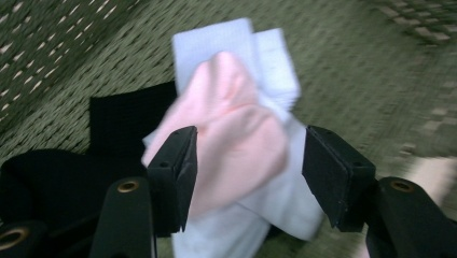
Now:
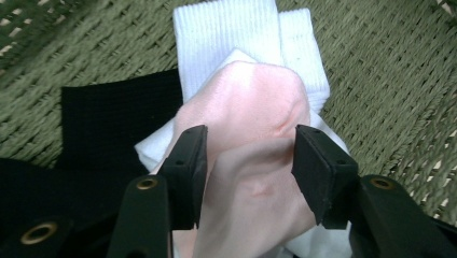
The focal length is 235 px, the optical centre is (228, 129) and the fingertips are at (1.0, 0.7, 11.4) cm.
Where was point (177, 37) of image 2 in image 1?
[175, 56]
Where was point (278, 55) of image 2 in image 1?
[255, 66]
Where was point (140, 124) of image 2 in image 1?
[147, 123]
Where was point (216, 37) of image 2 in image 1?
[205, 54]
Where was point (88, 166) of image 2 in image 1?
[109, 155]
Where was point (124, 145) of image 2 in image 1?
[136, 139]
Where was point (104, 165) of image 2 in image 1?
[120, 154]
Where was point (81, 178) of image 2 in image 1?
[104, 162]
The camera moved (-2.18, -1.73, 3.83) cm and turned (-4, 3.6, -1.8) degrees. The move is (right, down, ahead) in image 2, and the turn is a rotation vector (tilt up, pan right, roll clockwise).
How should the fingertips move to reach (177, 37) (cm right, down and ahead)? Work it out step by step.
Match in image 1: (175, 56)
Lens distortion: small
Corrected for the turn = (175, 56) rotated by (4, -3.6, 1.8) degrees = (160, 34)
Shift in x = 160 − 177 = -17 px
Pixels from centre = 160 − 228 = -68 px
Depth = (focal length × move right − pixels from centre × move ahead) / shift = (235 × (-2.18) − (-68) × 3.83) / (-17) = (-512.3 − (-260.44)) / (-17) = -251.86 / (-17) = 14.8 cm
Right of the camera = (x − centre x) × depth / focal length = (177 − 228) × 14.8 / 235 = -3.2 cm
Down from the camera = (y − centre y) × depth / focal length = (37 − 129) × 14.8 / 235 = -5.8 cm
From the fingertips = (right, down, depth) − fingertips = (-3.2, -5.8, 14.8) − (1.0, 0.7, 11.4) = (-4.2, -6.5, 3.4) cm
Between the fingers? no
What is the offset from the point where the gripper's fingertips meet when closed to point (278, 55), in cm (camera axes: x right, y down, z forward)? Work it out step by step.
Match in image 1: (255, 66)
Lens distortion: small
Corrected for the turn = (255, 66) rotated by (4, -3.6, 1.8) degrees = (243, 49)
Shift in x = 243 − 278 = -35 px
Pixels from centre = 243 − 228 = 15 px
Depth = (focal length × move right − pixels from centre × move ahead) / shift = (235 × (-2.18) − 15 × 3.83) / (-35) = (-512.3 − 57.45) / (-35) = -569.75 / (-35) = 16.3 cm
Right of the camera = (x − centre x) × depth / focal length = (278 − 228) × 16.3 / 235 = 3.5 cm
Down from the camera = (y − centre y) × depth / focal length = (55 − 129) × 16.3 / 235 = -5.1 cm
From the fingertips = (right, down, depth) − fingertips = (3.5, -5.1, 16.3) − (1.0, 0.7, 11.4) = (2.5, -5.8, 4.9) cm
Between the fingers? no
